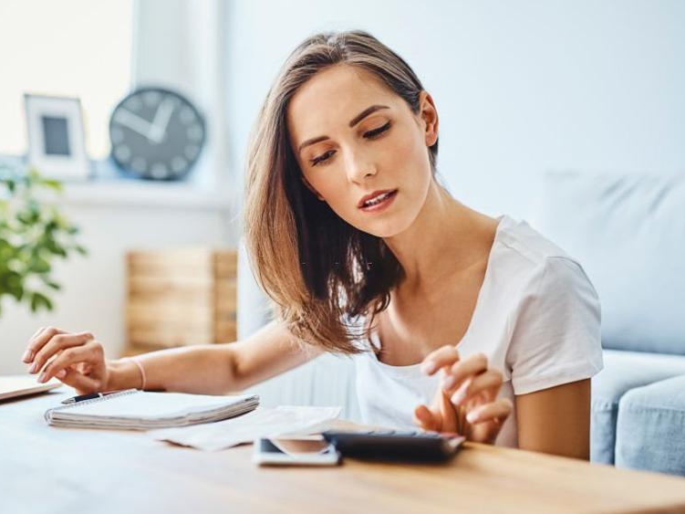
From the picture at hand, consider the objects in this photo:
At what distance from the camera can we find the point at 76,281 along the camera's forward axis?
344 centimetres

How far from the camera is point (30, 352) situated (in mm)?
1176

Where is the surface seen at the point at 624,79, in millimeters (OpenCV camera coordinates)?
(760, -478, 2635)

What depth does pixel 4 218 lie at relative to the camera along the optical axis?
2.82 metres

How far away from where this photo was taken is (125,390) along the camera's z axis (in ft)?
3.94

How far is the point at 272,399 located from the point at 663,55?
136 cm

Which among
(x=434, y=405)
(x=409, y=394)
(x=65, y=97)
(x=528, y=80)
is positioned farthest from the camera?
(x=65, y=97)

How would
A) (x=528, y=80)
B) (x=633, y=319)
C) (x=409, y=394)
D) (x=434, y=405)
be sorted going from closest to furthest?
(x=434, y=405) → (x=409, y=394) → (x=633, y=319) → (x=528, y=80)

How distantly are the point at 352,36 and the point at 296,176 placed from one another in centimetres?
20

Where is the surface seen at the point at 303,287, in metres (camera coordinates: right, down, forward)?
(-0.05, 0.04, 1.33)

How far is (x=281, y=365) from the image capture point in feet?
4.84

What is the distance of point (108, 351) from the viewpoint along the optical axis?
356cm

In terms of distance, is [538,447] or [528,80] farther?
[528,80]

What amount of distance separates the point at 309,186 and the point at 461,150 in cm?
182

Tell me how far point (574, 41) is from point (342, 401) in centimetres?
133

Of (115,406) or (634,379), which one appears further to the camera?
(634,379)

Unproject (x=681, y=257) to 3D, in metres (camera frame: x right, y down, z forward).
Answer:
(0.75, 0.00, 2.18)

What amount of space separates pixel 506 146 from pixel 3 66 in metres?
1.81

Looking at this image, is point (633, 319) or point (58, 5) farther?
point (58, 5)

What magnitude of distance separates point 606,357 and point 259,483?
140 cm

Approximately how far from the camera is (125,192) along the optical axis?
11.5 feet

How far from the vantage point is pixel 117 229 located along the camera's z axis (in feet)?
11.6

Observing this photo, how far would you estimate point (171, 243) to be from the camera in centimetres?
374
